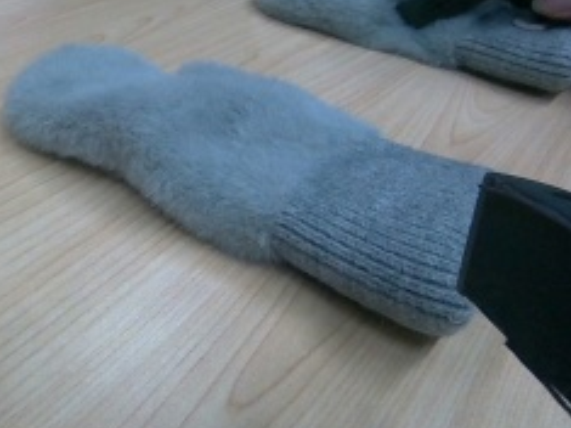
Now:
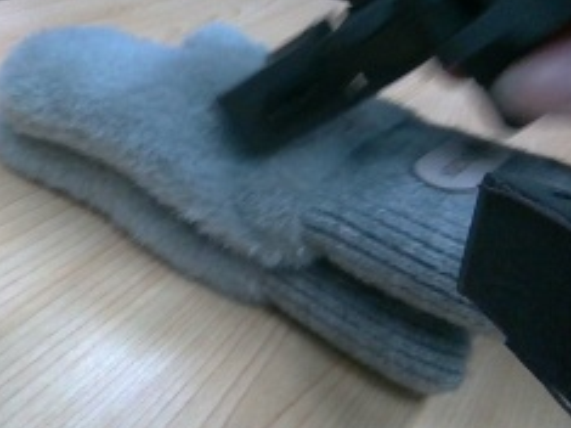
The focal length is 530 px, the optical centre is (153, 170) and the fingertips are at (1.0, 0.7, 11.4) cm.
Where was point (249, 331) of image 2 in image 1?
[261, 290]
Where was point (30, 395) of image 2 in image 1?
[47, 356]
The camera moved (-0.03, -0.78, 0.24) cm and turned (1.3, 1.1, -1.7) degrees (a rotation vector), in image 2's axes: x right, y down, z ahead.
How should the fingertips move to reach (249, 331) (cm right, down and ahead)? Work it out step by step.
In image 1: (261, 290)
Lens distortion: small
Without the rotation = (261, 290) rotated by (-1.3, -1.1, 1.7) degrees = (247, 305)
Shift in y = 305 - 331 = -26 px
Pixels from centre = 305 - 170 = 135 px
Depth = (focal length * move down - pixels from centre * move ahead) / shift = (530 * (-0.78) - 135 * 0.24) / (-26) = (-413.4 - 32.4) / (-26) = -445.8 / (-26) = 17.1 cm
Right of the camera = (x - centre x) * depth / focal length = (249 - 153) * 17.1 / 530 = 3.1 cm
Down from the camera = (y - centre y) * depth / focal length = (331 - 170) * 17.1 / 530 = 5.2 cm
From the fingertips = (right, down, depth) - fingertips = (3.1, 5.2, 17.1) - (1.0, 0.7, 11.4) = (2.1, 4.5, 5.7) cm
Is that point where the fingertips would close? no
